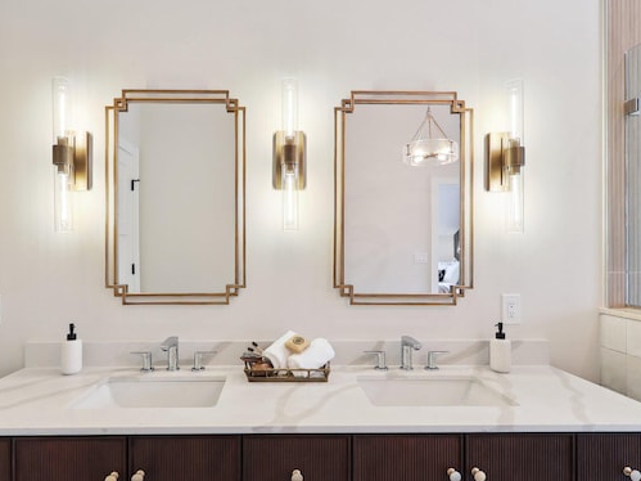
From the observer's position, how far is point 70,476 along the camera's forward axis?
3.75 ft

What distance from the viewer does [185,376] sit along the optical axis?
1631mm

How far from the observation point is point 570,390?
1.59 metres

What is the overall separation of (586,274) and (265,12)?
1.75 metres

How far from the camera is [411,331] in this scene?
188 centimetres

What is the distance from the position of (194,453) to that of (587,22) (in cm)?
228

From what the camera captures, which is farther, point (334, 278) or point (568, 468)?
point (334, 278)

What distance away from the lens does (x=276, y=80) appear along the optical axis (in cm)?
184

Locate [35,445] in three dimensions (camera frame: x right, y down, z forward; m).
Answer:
(-0.79, 0.57, 1.13)

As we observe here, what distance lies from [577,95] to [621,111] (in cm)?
18

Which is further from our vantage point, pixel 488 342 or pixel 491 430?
pixel 488 342

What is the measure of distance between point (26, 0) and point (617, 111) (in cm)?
250

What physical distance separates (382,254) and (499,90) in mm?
853

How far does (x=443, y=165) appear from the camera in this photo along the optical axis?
1883 mm

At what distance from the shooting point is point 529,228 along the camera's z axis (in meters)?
1.95

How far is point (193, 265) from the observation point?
178 cm

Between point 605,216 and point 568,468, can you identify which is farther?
point 605,216

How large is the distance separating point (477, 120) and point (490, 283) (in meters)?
0.69

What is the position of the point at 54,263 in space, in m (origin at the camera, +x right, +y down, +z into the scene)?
(-1.10, 0.09, 1.71)

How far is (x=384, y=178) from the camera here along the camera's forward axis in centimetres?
187

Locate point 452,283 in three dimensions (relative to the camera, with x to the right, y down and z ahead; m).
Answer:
(0.55, 0.18, 1.89)
